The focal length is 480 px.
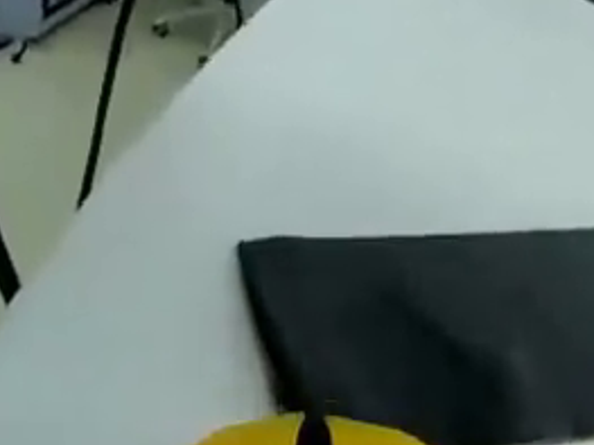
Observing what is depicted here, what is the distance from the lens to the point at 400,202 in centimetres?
22.5

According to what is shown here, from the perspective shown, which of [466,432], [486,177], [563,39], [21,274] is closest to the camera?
[466,432]

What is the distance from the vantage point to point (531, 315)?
18.6 cm

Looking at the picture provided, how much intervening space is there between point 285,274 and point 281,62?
0.170 metres

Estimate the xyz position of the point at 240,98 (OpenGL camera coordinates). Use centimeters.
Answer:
(-3.2, 6.9, -26.2)

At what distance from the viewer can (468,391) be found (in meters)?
0.157

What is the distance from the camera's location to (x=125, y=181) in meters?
0.201

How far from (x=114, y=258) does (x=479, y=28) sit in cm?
42.6

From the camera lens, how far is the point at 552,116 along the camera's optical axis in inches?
13.03

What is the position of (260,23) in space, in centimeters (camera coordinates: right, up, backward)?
(-2.8, 14.8, -33.8)

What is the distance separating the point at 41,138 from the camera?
132.3 cm

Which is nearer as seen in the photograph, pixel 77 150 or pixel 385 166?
pixel 385 166

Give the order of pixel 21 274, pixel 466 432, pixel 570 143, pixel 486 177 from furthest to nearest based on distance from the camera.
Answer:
1. pixel 21 274
2. pixel 570 143
3. pixel 486 177
4. pixel 466 432

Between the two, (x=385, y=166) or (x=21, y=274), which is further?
(x=21, y=274)

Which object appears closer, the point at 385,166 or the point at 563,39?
the point at 385,166

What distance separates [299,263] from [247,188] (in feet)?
0.151

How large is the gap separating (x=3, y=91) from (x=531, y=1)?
1647 mm

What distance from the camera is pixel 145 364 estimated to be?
0.483ft

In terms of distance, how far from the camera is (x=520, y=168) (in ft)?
0.877

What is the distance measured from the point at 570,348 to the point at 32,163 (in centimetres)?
141.2

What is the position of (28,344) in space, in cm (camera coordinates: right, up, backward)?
(-9.2, -4.2, -14.1)

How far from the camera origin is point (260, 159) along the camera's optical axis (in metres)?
0.228

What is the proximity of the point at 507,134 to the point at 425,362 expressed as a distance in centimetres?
19.4
